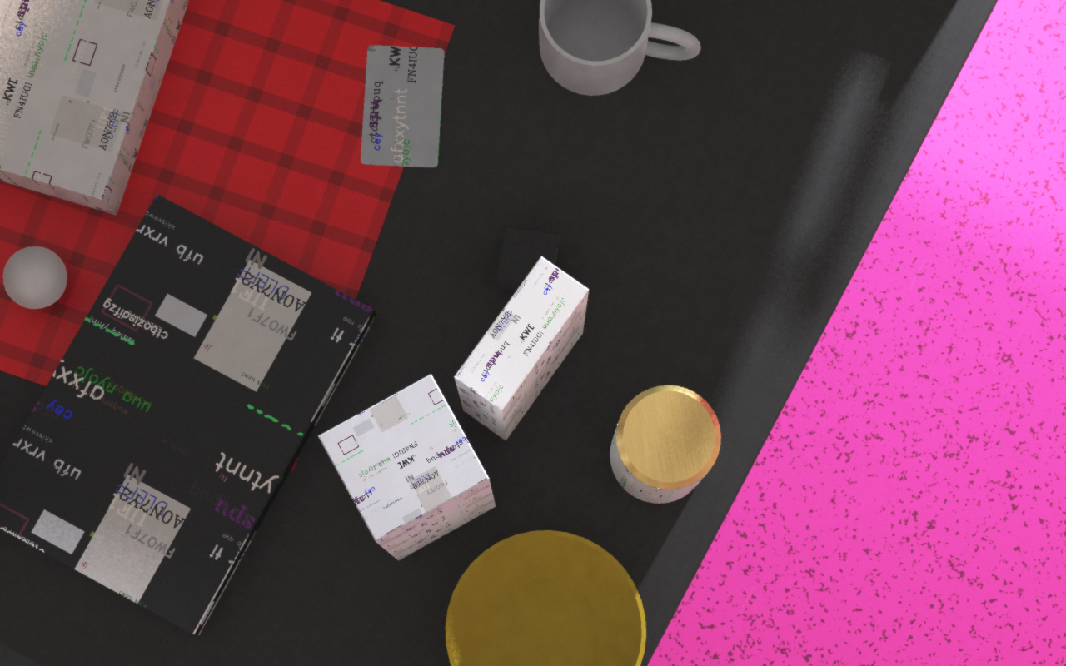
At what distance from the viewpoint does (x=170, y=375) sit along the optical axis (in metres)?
1.469

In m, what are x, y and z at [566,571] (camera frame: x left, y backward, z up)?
(-0.023, -1.464, -0.161)

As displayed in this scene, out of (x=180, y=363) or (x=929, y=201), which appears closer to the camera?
(x=180, y=363)

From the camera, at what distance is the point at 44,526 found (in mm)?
1453

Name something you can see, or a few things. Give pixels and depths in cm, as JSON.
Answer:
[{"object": "can", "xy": [665, 444], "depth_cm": 136.3}, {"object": "card", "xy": [402, 106], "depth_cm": 152.1}]

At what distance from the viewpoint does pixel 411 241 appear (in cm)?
150.8

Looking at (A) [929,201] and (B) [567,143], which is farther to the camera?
(A) [929,201]

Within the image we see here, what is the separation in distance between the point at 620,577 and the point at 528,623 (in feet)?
0.238

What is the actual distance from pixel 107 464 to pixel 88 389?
5.3 centimetres

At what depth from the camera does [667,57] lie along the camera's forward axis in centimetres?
150.5

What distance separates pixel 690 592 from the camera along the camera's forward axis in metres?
2.109

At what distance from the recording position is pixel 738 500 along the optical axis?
2.123 metres

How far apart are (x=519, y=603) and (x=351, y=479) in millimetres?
242

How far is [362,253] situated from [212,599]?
25.8 centimetres

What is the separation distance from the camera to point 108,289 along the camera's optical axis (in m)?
1.478

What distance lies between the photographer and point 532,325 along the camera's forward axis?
132.1 centimetres

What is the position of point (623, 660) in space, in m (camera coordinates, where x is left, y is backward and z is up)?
(-0.060, -1.443, -0.218)

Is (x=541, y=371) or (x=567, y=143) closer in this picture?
(x=541, y=371)
